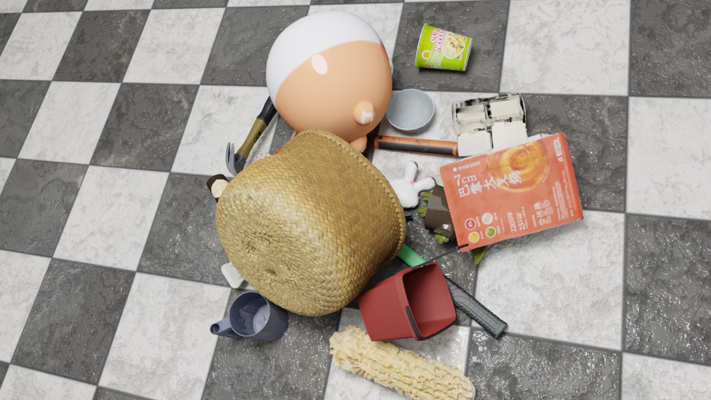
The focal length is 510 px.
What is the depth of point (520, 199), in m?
0.86
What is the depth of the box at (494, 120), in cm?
101.6
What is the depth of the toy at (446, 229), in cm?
97.8
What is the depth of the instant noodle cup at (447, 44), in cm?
111.8
